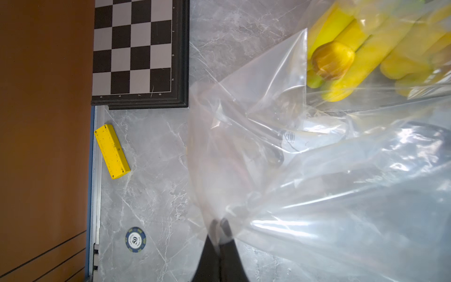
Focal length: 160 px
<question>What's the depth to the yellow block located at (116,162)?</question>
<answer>28.2cm.</answer>
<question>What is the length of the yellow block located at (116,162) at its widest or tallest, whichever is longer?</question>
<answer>9.2cm.</answer>
